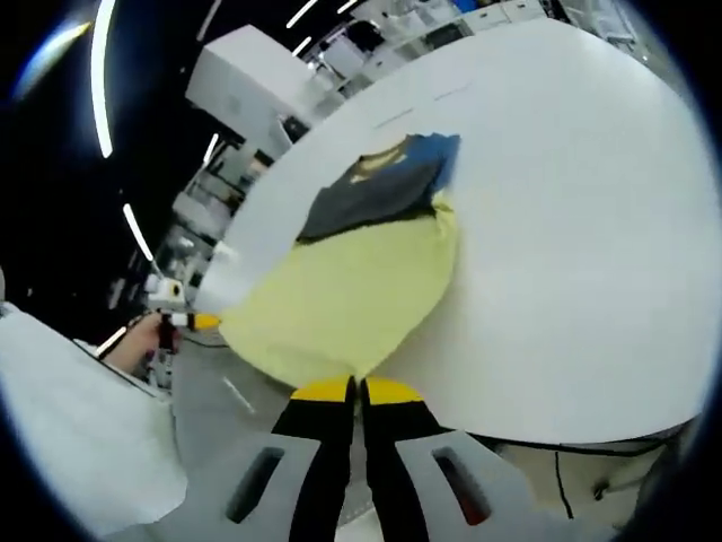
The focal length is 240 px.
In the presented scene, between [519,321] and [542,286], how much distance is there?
0.111 ft

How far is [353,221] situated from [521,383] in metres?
0.31

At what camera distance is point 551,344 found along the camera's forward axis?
0.12 metres

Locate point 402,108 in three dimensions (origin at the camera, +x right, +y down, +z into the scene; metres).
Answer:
(0.113, -0.405, 0.491)

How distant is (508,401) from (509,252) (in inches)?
4.90

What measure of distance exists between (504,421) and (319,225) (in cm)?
41.2

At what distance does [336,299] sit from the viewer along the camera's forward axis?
28.1cm

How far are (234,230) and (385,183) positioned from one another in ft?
4.30

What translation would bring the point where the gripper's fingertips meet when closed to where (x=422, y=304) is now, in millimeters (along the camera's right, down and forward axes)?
(47, -26, 79)

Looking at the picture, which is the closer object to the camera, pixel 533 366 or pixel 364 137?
pixel 533 366

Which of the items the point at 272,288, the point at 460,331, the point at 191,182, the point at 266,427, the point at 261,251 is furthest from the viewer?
the point at 191,182

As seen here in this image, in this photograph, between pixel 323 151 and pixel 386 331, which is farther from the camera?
pixel 323 151

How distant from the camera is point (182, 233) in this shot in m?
4.65

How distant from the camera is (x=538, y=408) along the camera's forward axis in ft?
0.35

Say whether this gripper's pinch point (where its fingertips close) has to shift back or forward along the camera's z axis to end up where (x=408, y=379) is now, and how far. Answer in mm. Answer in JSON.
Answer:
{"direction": "forward", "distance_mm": 66}

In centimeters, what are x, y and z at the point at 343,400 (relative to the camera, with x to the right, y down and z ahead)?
(-0.5, 5.1, 8.6)

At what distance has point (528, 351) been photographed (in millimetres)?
135

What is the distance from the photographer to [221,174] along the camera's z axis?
483.1 cm

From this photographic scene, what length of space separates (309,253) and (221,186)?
6.03 m

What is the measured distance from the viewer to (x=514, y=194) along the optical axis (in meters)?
0.20

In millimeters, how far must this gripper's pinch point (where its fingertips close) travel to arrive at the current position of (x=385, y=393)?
34

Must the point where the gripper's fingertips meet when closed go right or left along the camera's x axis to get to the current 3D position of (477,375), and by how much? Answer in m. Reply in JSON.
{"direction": "right", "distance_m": 0.081}

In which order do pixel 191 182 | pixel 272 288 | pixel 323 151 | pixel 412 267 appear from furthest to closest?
1. pixel 191 182
2. pixel 323 151
3. pixel 272 288
4. pixel 412 267

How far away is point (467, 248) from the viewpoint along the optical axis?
214mm

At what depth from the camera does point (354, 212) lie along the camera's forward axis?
1.244 ft

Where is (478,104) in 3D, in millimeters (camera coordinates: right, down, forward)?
(209, -286, 297)
